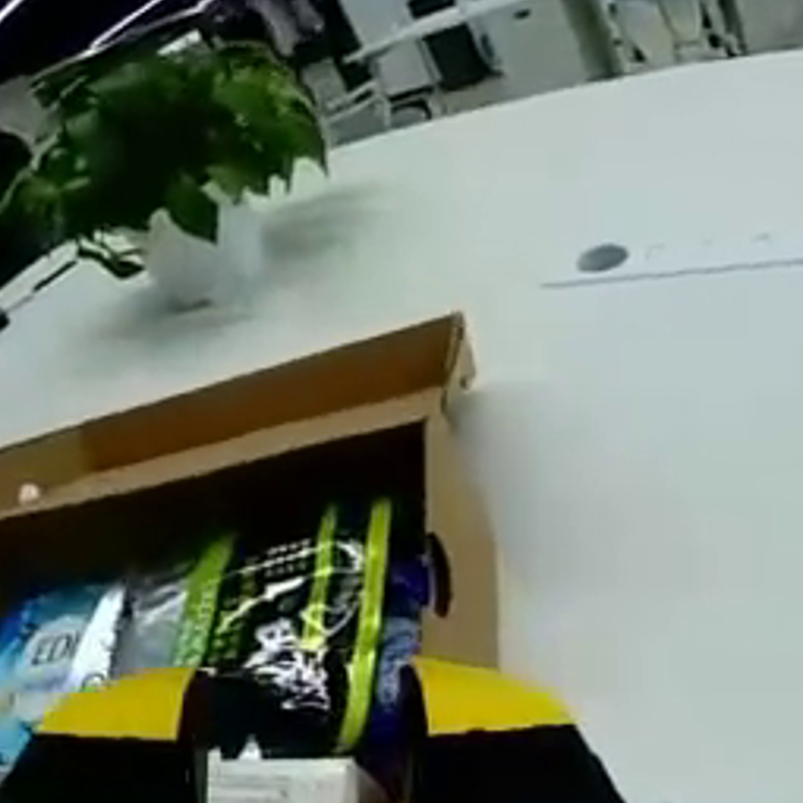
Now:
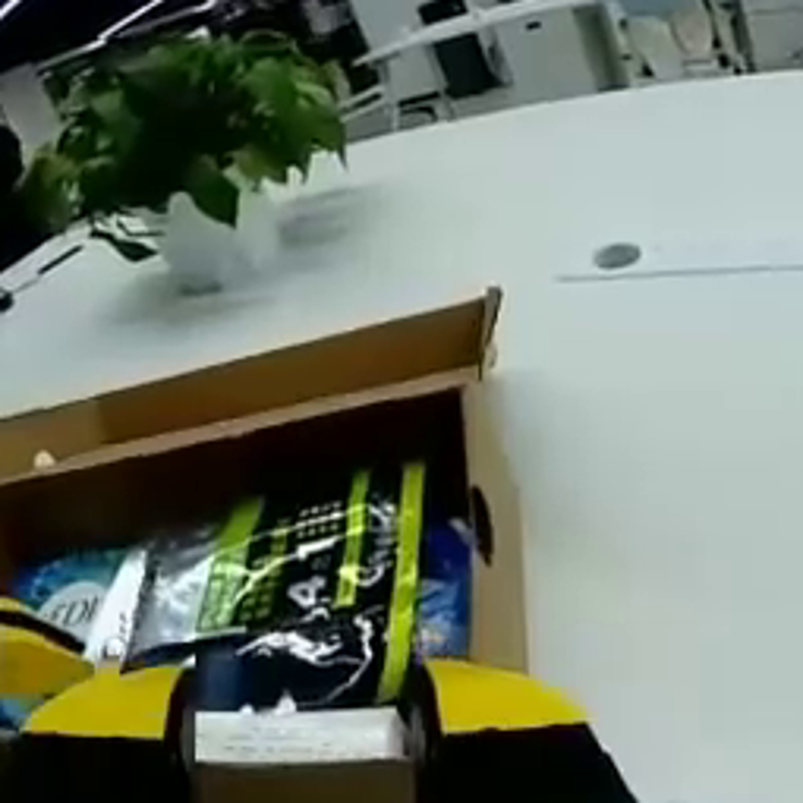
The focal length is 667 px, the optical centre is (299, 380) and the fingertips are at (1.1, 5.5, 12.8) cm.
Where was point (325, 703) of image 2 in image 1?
[290, 751]
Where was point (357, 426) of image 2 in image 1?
[324, 461]
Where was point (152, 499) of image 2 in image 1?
[129, 534]
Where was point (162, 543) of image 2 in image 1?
[138, 578]
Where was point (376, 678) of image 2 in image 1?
[336, 728]
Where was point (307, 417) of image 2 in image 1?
[278, 450]
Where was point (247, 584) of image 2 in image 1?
[218, 624]
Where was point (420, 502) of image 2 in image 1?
[386, 540]
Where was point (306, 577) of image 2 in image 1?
[273, 619]
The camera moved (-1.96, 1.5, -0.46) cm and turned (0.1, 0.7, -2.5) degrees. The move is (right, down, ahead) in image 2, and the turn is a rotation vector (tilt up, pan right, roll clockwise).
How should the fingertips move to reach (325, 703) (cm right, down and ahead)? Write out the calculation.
In image 1: (290, 751)
Lens distortion: too large to triangulate
Estimated depth ≈ 19.2 cm
Right of the camera ≈ 0.8 cm
Down from the camera ≈ 10.2 cm
Offset = (right, down, depth) - fingertips = (0.8, 10.2, 19.2) - (1.1, 5.5, 12.8) = (-0.3, 4.7, 6.4) cm
Would closing now pinch that exact spot? no
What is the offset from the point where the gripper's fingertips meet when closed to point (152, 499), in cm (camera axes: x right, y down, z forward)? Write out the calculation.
In image 1: (129, 534)
Lens distortion: too large to triangulate
Estimated depth ≈ 32.3 cm
Right of the camera ≈ -7.3 cm
Down from the camera ≈ 5.9 cm
Offset = (right, down, depth) - fingertips = (-7.3, 5.9, 32.3) - (1.1, 5.5, 12.8) = (-8.4, 0.4, 19.5) cm
Would closing now pinch that exact spot? no
